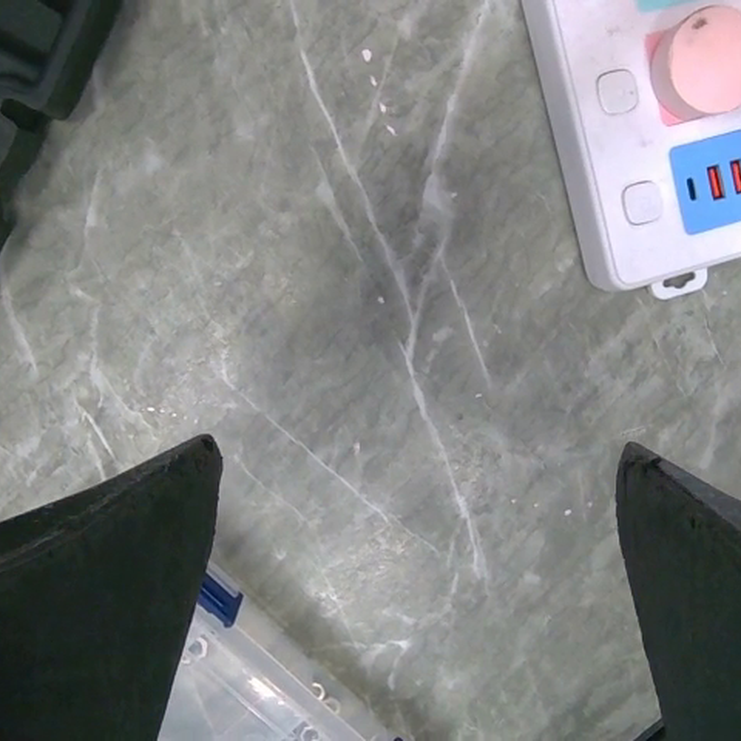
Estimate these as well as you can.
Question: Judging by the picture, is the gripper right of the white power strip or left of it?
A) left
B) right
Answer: A)

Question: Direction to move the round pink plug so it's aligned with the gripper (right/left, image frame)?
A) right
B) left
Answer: B)

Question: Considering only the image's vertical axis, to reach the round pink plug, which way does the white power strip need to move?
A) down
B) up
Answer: B)

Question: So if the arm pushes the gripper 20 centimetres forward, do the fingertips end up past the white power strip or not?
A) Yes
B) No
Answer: A)

